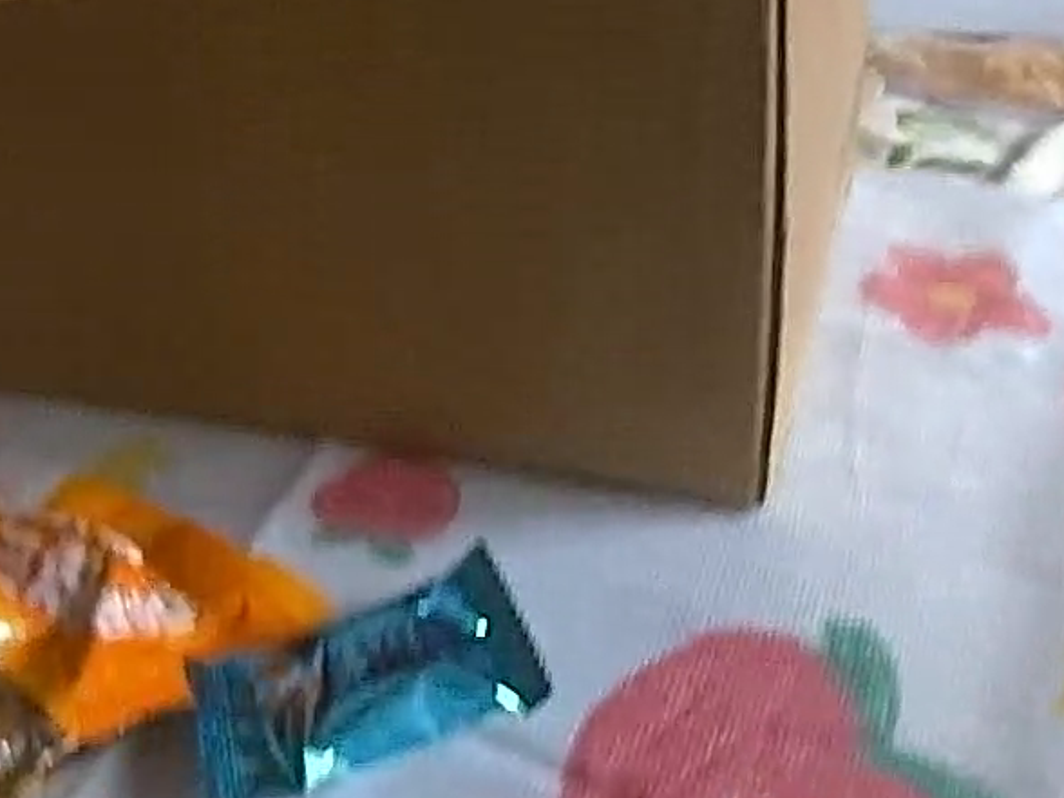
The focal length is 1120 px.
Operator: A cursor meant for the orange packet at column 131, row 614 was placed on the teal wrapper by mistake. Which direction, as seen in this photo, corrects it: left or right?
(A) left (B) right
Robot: A
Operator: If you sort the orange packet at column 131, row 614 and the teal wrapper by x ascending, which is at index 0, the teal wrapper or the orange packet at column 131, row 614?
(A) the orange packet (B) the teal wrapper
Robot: A
